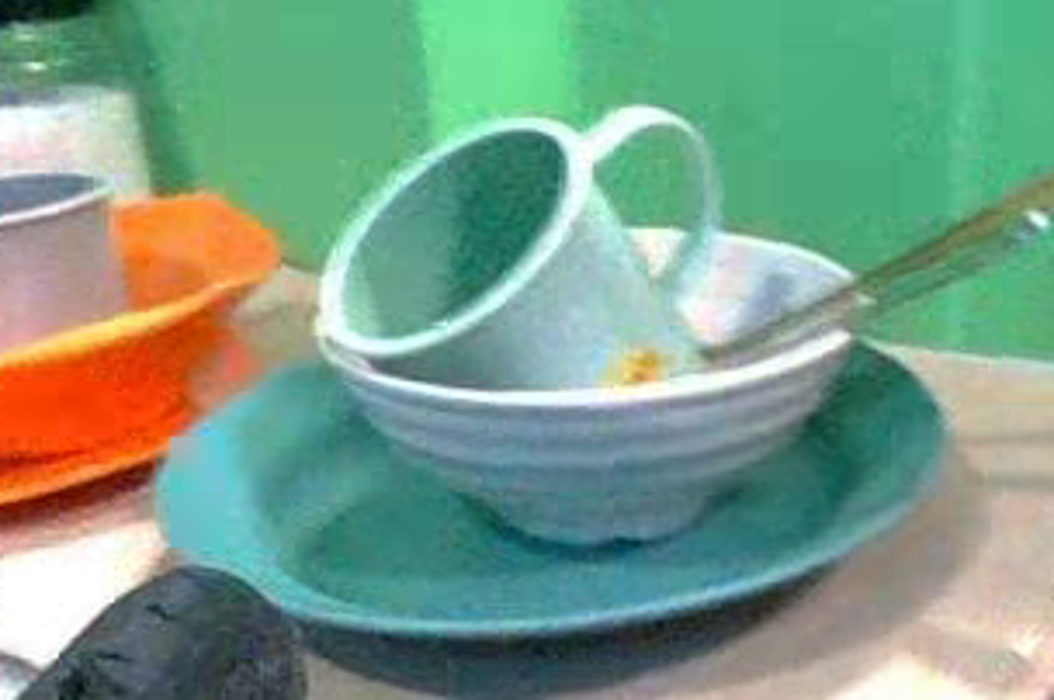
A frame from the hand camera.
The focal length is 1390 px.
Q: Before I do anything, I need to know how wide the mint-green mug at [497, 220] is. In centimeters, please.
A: 10.3 centimeters
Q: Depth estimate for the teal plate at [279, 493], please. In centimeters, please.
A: 41.1 centimeters
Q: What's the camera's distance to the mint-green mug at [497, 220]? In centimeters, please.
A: 39.0 centimeters
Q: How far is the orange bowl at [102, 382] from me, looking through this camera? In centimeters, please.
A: 43.7 centimeters
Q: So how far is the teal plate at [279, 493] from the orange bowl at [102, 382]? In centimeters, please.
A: 7.7 centimeters
